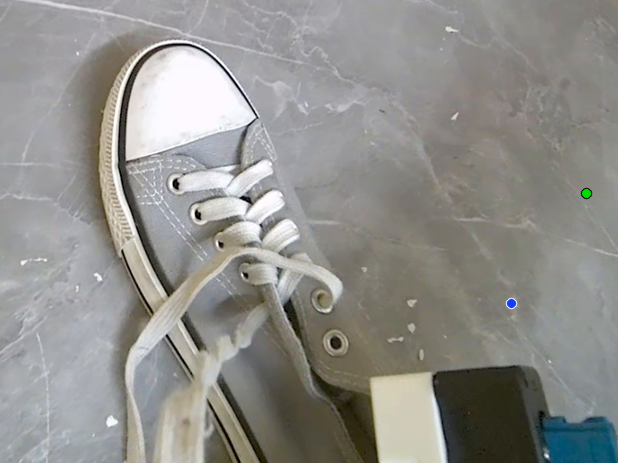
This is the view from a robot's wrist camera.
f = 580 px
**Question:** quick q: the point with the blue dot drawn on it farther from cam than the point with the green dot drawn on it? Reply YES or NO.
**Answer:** NO

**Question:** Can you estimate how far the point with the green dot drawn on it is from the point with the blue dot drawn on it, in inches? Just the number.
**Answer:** 4.4

